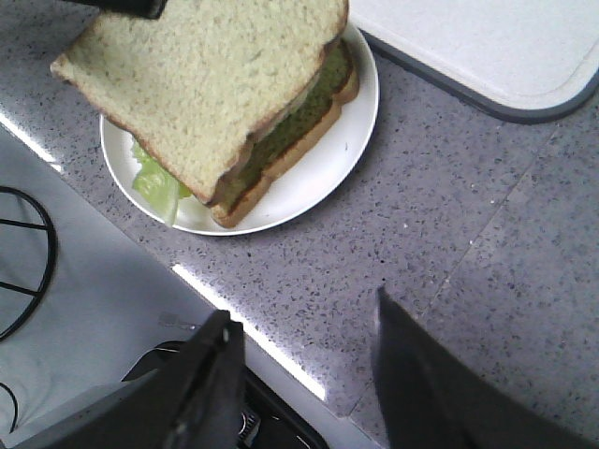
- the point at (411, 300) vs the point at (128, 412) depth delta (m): 0.189
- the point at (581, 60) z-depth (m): 0.285
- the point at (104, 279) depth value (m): 1.265
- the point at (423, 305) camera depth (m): 0.258
